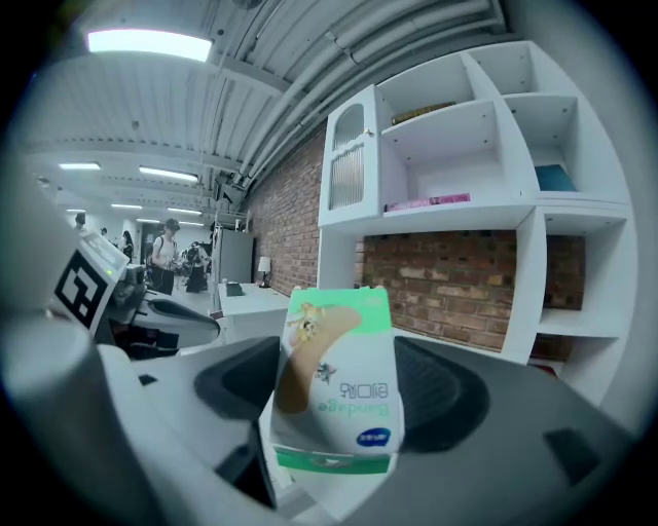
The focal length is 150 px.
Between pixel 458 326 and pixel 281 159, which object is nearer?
pixel 458 326

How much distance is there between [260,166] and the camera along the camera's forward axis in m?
2.01

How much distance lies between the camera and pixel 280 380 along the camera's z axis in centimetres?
7.2

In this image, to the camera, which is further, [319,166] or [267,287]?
[267,287]

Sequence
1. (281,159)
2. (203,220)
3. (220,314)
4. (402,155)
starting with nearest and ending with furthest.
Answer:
(402,155) → (220,314) → (281,159) → (203,220)

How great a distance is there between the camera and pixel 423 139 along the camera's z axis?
17.07 inches

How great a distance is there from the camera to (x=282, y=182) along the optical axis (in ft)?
5.93

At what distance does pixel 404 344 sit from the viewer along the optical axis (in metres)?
0.07

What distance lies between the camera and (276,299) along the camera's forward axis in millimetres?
1352

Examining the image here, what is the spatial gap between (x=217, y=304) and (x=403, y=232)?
2.63 metres

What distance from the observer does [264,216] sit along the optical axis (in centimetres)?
218.8

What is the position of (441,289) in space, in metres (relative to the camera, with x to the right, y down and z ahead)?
(0.450, 0.119, 0.566)

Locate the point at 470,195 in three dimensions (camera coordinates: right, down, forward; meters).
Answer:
(0.334, -0.159, 0.289)

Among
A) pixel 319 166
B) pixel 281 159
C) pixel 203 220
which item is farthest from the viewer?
pixel 203 220

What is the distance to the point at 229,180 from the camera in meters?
2.76

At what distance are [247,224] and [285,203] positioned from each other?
1467 mm

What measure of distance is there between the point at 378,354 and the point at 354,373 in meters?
0.02

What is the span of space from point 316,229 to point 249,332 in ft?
3.02

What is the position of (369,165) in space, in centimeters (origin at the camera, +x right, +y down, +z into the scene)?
(12.0, -32.0, 46.7)

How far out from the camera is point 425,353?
6.1cm

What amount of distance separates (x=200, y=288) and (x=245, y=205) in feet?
8.56
